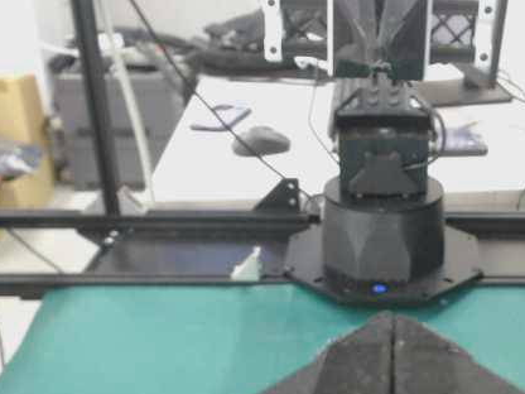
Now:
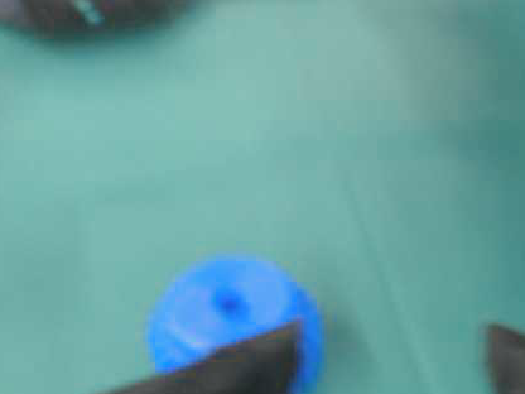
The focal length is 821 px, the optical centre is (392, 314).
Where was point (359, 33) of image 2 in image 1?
out of view
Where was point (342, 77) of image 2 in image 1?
out of view
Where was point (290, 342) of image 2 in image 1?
on the gripper
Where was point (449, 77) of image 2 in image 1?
out of view
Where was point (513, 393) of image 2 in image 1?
on the gripper
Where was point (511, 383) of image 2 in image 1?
on the gripper
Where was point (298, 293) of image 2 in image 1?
out of view
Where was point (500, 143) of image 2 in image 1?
out of view
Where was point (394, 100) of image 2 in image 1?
out of view
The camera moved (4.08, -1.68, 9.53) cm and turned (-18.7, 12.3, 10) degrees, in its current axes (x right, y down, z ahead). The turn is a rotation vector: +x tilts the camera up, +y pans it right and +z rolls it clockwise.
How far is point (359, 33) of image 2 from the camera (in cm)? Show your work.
Same point in image 1: out of view, so can't triangulate
Estimated depth ≈ 63.5 cm
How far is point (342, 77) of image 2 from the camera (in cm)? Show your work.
Same point in image 1: out of view, so can't triangulate
Estimated depth ≈ 59.1 cm
